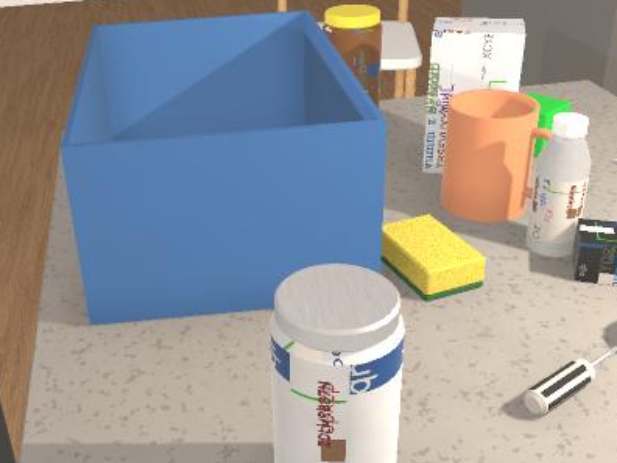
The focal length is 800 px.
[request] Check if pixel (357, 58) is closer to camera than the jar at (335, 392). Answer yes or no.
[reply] No.
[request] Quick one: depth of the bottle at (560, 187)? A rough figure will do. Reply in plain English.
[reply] From where the picture was taken, the bottle at (560, 187) is about 759 millimeters away.
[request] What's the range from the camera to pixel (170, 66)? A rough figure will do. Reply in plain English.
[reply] The distance from the camera to pixel (170, 66) comes out to 970 millimeters.
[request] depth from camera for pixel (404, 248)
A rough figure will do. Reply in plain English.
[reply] The camera is separated from pixel (404, 248) by 744 millimeters.
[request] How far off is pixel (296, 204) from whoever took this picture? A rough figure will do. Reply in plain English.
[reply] In camera coordinates, pixel (296, 204) has a depth of 668 millimeters.
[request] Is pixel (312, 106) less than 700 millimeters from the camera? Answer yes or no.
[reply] No.
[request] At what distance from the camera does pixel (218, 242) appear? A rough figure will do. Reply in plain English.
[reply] The camera depth at pixel (218, 242) is 672 millimeters.
